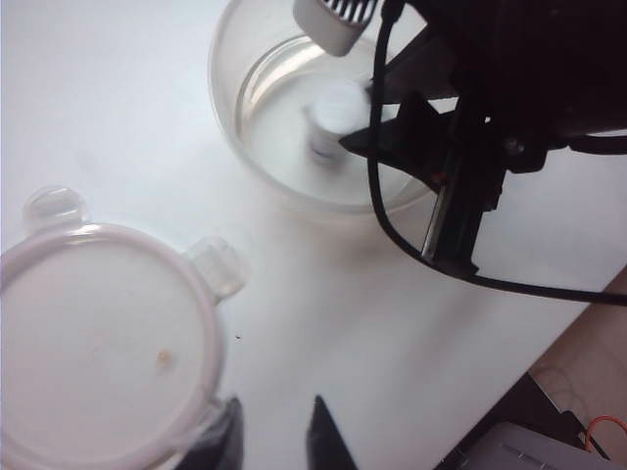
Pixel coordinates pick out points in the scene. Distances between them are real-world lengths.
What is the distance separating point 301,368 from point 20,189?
0.707 feet

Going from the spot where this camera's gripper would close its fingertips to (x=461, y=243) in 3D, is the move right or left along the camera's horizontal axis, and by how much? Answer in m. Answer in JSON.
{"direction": "right", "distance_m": 0.060}

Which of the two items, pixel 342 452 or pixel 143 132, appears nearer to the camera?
pixel 342 452

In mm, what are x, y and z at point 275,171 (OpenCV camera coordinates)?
(-32, -45, 308)

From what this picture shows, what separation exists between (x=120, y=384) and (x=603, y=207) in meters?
0.359

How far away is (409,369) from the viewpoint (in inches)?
11.95

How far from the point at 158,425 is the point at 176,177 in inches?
6.25

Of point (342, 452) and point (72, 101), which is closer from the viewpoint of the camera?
point (342, 452)

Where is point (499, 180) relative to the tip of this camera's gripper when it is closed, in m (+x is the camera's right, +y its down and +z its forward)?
(0.077, -0.059, 0.076)

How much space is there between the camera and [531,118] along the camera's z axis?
158 mm

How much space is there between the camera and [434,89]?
20.4cm

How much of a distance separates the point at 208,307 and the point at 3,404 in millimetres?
134

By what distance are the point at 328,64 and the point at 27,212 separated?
0.224 metres

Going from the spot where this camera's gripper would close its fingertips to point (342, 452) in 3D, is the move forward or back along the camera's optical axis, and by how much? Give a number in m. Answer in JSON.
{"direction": "back", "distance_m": 0.017}

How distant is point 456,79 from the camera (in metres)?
0.169

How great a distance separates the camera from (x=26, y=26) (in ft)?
0.981

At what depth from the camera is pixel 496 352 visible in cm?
31.2

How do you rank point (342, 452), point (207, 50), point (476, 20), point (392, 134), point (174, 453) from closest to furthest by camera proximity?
point (342, 452) < point (476, 20) < point (392, 134) < point (174, 453) < point (207, 50)

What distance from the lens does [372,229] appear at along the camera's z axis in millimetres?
311

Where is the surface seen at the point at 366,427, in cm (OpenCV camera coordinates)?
(3.0, 12.7, 29.6)

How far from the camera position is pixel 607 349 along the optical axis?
108.1 centimetres

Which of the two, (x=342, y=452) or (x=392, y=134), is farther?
(x=392, y=134)

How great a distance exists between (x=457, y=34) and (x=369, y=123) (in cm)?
9.8

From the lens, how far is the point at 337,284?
30.4 cm

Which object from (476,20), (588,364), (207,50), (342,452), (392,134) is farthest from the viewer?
(588,364)

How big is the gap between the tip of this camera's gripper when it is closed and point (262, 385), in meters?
0.207

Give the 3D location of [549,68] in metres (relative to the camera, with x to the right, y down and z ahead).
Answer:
(0.072, -0.053, 0.142)
